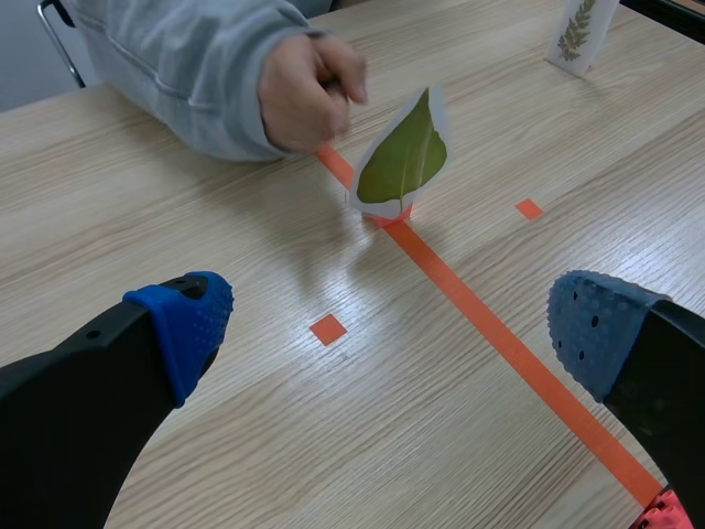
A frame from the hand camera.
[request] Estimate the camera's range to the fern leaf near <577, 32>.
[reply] 48.2 centimetres
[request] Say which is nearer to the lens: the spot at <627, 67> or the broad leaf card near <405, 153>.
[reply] the broad leaf card near <405, 153>
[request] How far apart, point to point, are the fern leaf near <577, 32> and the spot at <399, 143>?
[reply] 34.2 centimetres
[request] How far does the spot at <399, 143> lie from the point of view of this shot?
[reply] 29.5 centimetres
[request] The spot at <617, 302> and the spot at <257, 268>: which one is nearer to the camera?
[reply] the spot at <617, 302>
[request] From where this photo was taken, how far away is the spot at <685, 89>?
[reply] 49.9 centimetres
